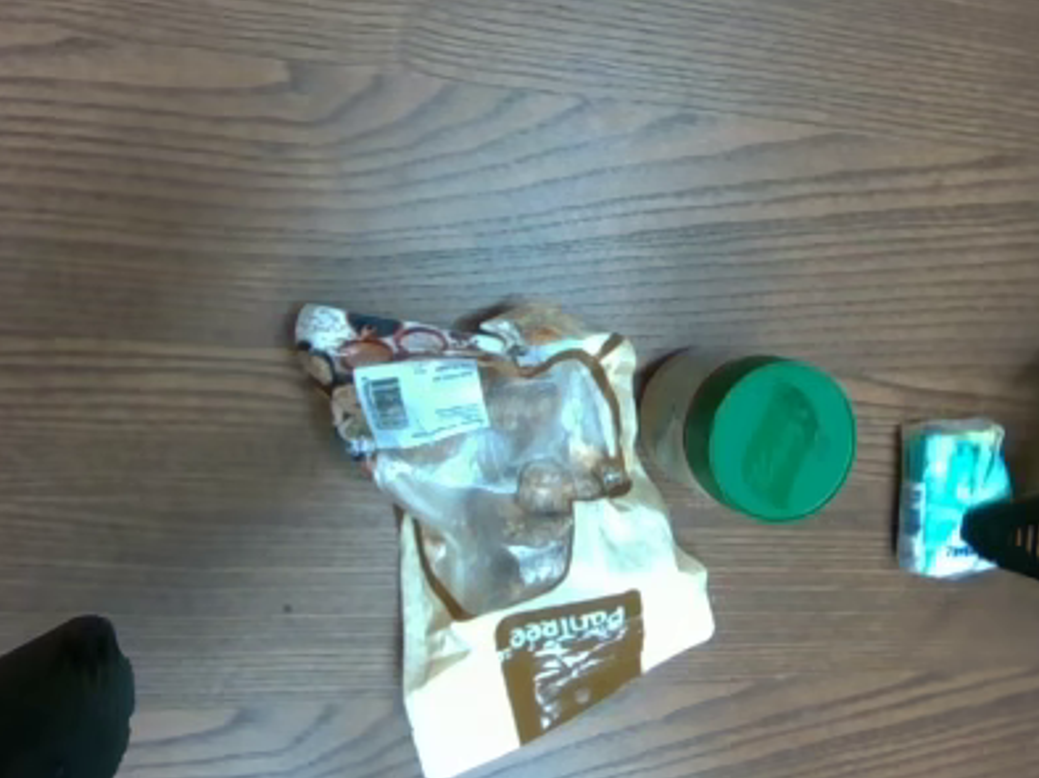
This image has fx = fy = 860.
- the white barcode label seen at (417, 394) length: 0.048 metres
- the jar lid seen at (768, 420) width (real): 0.069 metres
- width across the white barcode label seen at (417, 394): 0.033 metres
